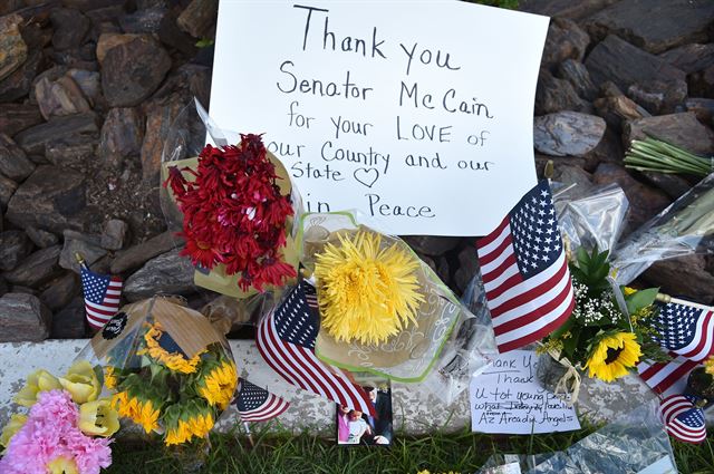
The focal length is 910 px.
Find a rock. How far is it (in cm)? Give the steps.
Location: (627, 65)
Edges: (587, 58), (685, 75)
Size in pixels = sqrt((685 - 587)^2 + (75 - 58)^2) = 99 px
Physical size: about 23.6 cm
Distance = focal length * physical size / size in pixels = 910 * 23.6 / 99 = 216.9 cm
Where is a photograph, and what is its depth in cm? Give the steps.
Location: (365, 421)
Edges: (350, 444), (388, 380)
Size in pixels = sqrt((388 - 350)^2 + (444 - 380)^2) = 74 px
Physical size: about 14.2 cm
Distance = focal length * physical size / size in pixels = 910 * 14.2 / 74 = 174.6 cm
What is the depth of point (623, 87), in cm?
215.9
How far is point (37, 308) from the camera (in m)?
1.783
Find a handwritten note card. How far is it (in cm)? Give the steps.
Location: (517, 399)
Edges: (471, 380), (579, 425)
Size in pixels = sqrt((579 - 471)^2 + (425 - 380)^2) = 117 px
Physical size: about 23.2 cm
Distance = focal length * physical size / size in pixels = 910 * 23.2 / 117 = 180.4 cm
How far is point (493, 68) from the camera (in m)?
1.953
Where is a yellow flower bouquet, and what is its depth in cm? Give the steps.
Location: (374, 299)
Edges: (305, 214), (430, 370)
Size in pixels = sqrt((430 - 305)^2 + (370 - 214)^2) = 200 px
Physical size: about 32.1 cm
Distance = focal length * physical size / size in pixels = 910 * 32.1 / 200 = 146.1 cm
